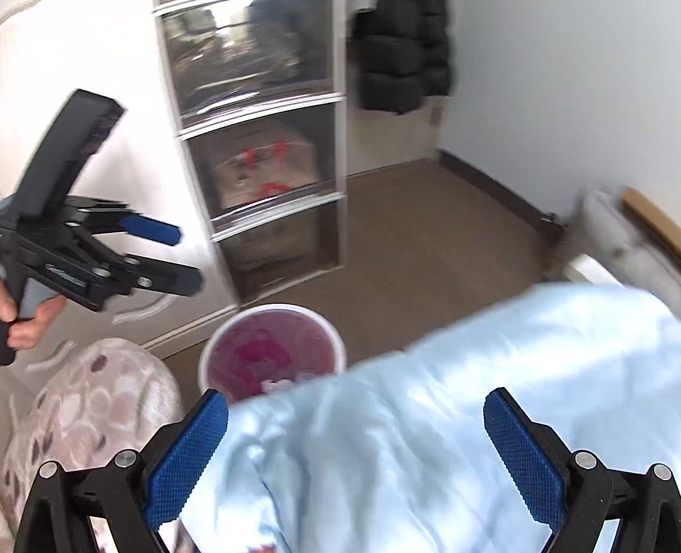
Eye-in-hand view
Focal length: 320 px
- Checking: how far is the light blue duvet near <622, 382> from the black jacket near <403, 35>?
- 112.7 centimeters
- What depth does the camera see the black jacket near <403, 35> at?
- 85.0 centimeters
- Report the depth difference of the light blue duvet near <622, 382> with respect to the point at <108, 449>.
- 7.1 centimeters
